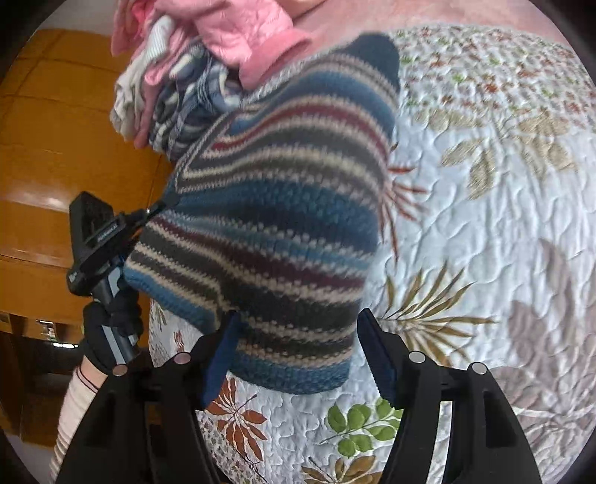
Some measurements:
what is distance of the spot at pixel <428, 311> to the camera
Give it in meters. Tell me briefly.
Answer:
It's roughly 0.13 m from the lens.
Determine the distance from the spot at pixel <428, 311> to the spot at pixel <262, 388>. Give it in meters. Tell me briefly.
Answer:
It comes to 0.19 m.
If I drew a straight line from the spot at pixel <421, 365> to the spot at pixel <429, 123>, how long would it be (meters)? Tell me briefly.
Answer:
approx 0.18 m
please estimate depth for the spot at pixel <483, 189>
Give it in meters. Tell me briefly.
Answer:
Approximately 0.11 m.
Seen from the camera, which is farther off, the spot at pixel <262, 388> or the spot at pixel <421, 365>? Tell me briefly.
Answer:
The spot at pixel <262, 388> is further.
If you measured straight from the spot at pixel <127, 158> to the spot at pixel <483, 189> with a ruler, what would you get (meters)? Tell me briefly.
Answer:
approx 1.76 m
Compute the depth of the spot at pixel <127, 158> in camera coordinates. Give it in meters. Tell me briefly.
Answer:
Approximately 1.14 m.
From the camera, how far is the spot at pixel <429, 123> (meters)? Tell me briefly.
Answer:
I'd estimate 0.14 m.
